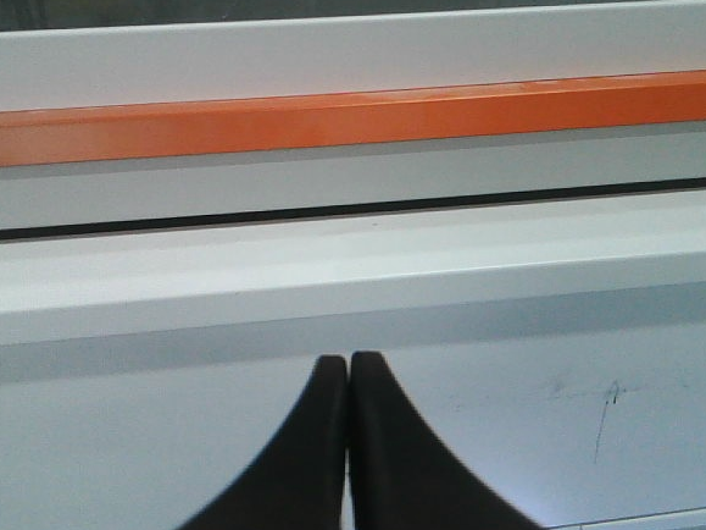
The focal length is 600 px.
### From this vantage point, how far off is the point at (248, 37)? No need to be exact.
The point at (248, 37) sits about 29 cm away.

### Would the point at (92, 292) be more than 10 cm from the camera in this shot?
yes

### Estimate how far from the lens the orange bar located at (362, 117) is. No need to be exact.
Roughly 30 cm from the viewpoint.

